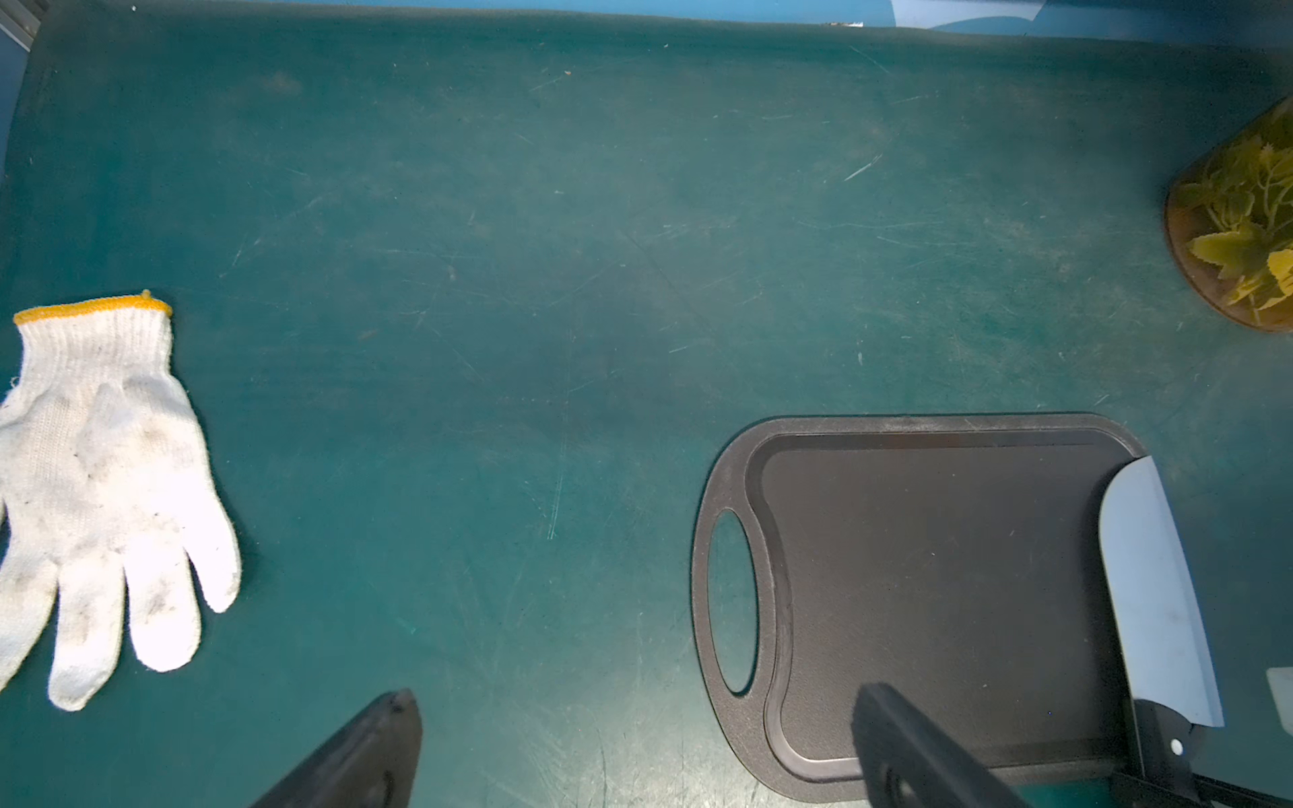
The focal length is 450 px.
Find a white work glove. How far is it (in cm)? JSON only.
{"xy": [114, 509], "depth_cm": 24.4}
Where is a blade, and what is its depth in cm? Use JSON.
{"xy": [1151, 587], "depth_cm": 28.4}
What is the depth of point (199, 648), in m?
0.241
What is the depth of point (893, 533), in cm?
27.9
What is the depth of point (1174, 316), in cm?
32.6
